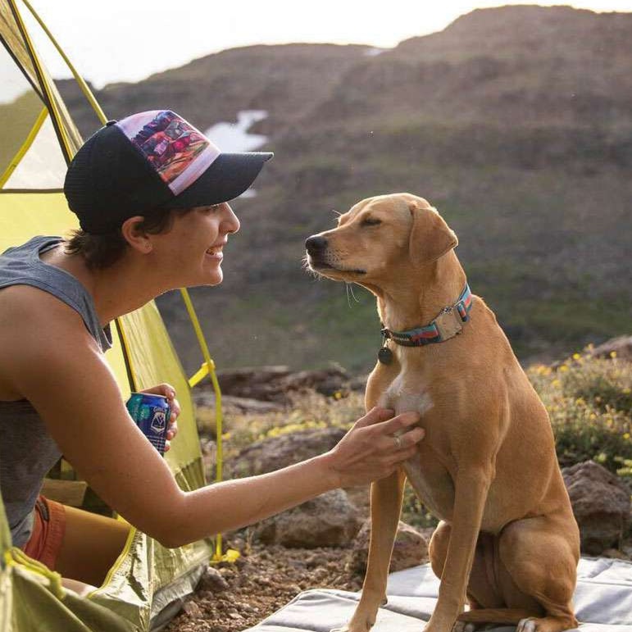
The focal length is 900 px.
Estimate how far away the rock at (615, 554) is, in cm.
453.1
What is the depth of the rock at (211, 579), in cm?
425.4
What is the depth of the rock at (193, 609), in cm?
395.7
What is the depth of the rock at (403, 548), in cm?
427.3
